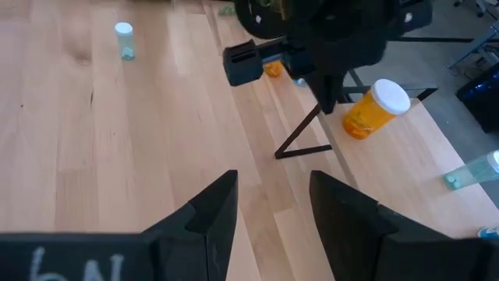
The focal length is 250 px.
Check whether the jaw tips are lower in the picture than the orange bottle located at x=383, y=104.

Yes

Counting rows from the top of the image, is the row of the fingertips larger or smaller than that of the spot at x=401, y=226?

Smaller

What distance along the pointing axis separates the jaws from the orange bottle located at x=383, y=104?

16.7 cm

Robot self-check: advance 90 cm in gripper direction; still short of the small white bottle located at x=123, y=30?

No

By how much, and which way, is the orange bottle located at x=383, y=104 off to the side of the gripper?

13.1 cm to the right

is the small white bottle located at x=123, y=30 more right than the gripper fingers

No

